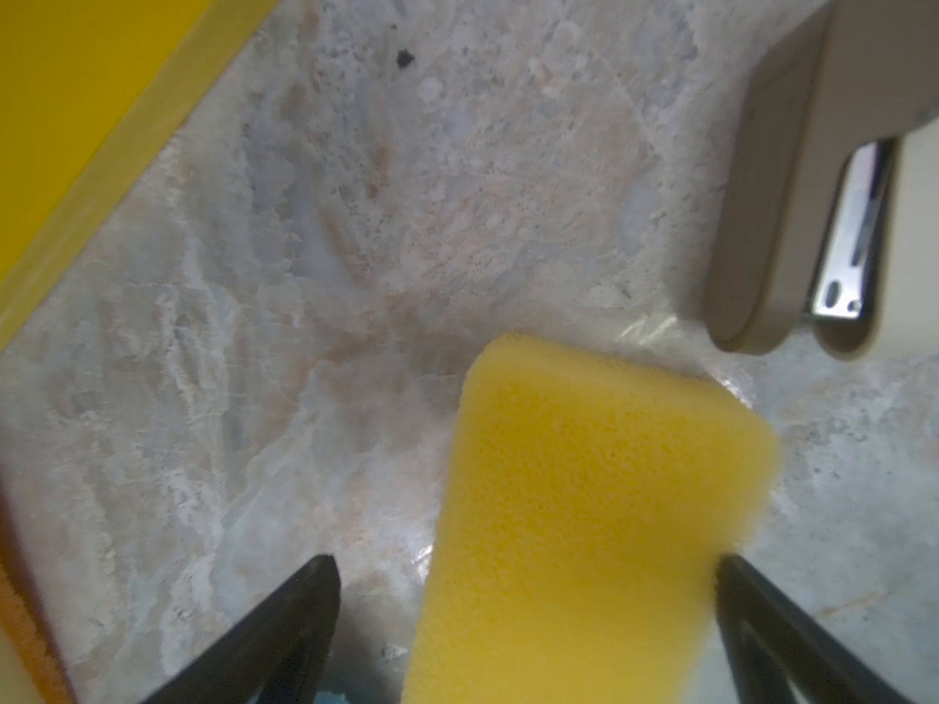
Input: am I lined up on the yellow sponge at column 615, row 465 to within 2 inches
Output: yes
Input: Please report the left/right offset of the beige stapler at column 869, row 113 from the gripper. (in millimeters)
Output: 60 millimeters to the right to line up with the beige stapler at column 869, row 113.
